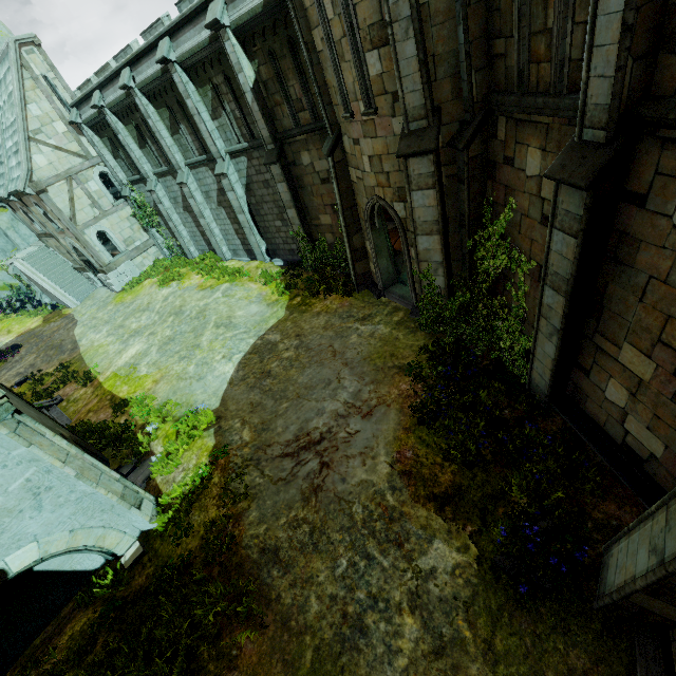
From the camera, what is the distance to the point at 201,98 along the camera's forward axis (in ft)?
48.5

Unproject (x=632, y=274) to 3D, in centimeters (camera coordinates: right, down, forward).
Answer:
(454, -99, 521)

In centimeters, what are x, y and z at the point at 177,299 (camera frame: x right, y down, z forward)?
(-892, -215, 1884)

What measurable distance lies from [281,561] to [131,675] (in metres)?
2.96

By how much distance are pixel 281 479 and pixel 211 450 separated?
2495 millimetres

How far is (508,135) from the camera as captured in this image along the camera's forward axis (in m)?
6.99

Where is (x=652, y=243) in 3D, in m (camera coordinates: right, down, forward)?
(4.43, -1.33, 4.77)

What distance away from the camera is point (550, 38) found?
5289 mm

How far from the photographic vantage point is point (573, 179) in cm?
486

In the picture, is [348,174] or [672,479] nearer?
[672,479]

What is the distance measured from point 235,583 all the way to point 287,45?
1547 cm

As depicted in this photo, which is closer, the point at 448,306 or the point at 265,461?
the point at 265,461

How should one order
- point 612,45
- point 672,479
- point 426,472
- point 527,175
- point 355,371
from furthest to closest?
point 355,371 > point 426,472 > point 527,175 > point 672,479 > point 612,45

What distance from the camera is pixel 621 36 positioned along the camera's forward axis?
12.6ft

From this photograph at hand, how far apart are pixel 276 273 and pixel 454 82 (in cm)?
1223

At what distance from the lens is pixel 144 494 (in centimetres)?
846

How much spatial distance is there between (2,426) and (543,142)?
35.8 ft

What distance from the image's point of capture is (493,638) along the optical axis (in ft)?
17.9

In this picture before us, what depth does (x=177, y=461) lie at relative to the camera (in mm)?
9734

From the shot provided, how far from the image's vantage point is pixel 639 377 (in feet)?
18.6

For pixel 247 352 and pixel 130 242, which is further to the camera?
pixel 130 242

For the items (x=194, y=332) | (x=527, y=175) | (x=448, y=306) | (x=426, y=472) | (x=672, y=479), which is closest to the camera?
(x=672, y=479)

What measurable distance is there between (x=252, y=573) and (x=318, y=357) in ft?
21.2
